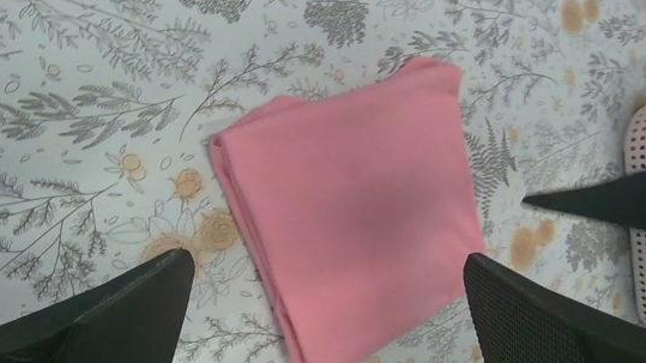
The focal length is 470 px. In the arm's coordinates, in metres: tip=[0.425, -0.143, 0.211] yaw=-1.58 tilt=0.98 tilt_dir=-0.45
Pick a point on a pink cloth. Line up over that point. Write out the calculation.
Pink cloth: pixel (350, 192)
Where the gripper would land: (172, 225)
Offset right in the picture ~ 0.132 m
Offset up in the picture ~ 0.021 m
Picture right, in the arm's axes = (cos(yaw), sin(yaw)) = (cos(-1.58), sin(-1.58)) = (-0.009, -1.000)
Picture up, in the arm's axes = (-sin(yaw), cos(yaw)) = (1.000, -0.009)
Move = offset right * picture right + offset up * picture up = 0.132 * (-0.009, -1.000) + 0.021 * (1.000, -0.009) = (0.020, -0.132) m
Goal = tip + move = (0.425, -0.143) + (0.020, -0.132) = (0.445, -0.275) m
Length of the move = sqrt(0.020**2 + (-0.132)**2) = 0.134 m
Lined up before the move (within 0.02 m)? 0.134 >= 0.02, so no
